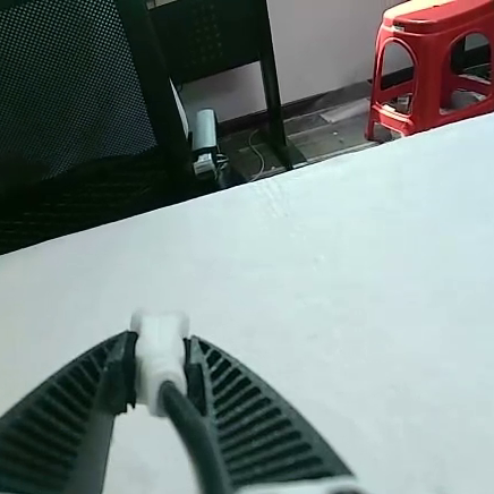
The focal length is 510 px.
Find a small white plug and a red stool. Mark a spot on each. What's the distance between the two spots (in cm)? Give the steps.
Small white plug: at (158, 354), depth ≈ 12.2 cm
Red stool: at (433, 52), depth ≈ 151.8 cm
Offset in the image plane ≈ 101.1 cm
Depth offset = 151.8 - 12.2 = 139.6 cm
Total distance = √(offset in the image plane² + depth offset²) = √(101.1² + 139.6²) = 172.4 cm
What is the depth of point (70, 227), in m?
0.788
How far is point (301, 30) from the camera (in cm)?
205.3
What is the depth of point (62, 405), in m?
0.103
